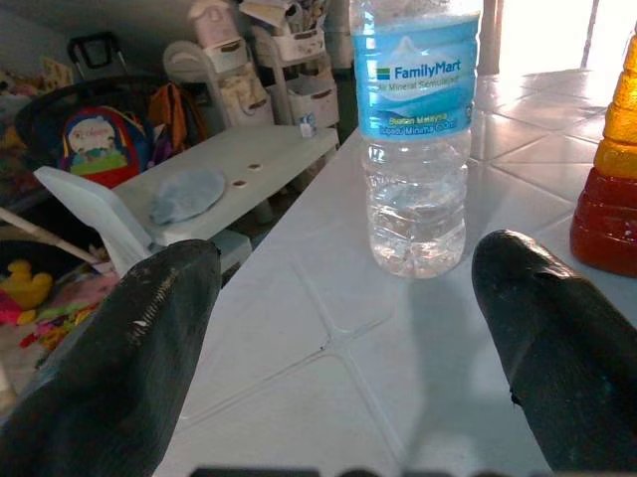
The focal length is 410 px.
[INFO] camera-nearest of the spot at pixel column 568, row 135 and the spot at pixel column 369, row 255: the spot at pixel column 369, row 255
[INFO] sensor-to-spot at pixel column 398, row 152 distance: 224 mm
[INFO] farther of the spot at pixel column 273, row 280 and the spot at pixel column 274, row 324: the spot at pixel column 273, row 280
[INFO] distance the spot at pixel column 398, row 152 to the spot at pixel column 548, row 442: 174 mm
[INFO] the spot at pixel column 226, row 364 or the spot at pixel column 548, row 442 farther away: the spot at pixel column 226, row 364
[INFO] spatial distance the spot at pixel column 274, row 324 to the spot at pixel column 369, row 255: 91 mm
